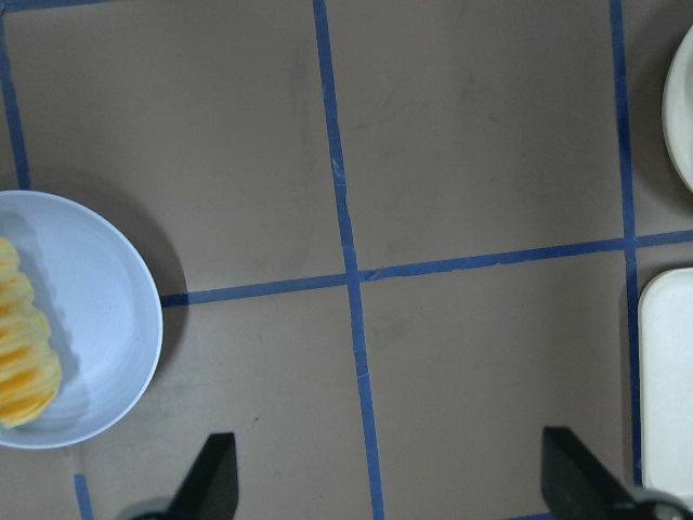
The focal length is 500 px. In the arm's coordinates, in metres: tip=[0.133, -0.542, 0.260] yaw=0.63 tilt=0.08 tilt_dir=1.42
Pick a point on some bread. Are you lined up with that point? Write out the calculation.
Bread: at (29, 365)
Where the gripper would land: (346, 313)
Error right in the picture: about -0.238 m
Error up in the picture: about -0.027 m
Picture right, in the arm's axes = (cos(yaw), sin(yaw)) = (cos(0.63), sin(0.63)) = (0.808, 0.589)
Picture up, in the arm's axes = (-sin(yaw), cos(yaw)) = (-0.589, 0.808)
Move = error right * picture right + error up * picture up = -0.238 * (0.808, 0.589) + (-0.027) * (-0.589, 0.808) = (-0.176, -0.162) m
Goal = tip + move = (0.133, -0.542) + (-0.176, -0.162) = (-0.043, -0.704) m
Distance to move = sqrt((-0.176)^2 + (-0.162)^2) = 0.239 m
Lined up (within 0.02 m)? 0.239 >= 0.02, so no
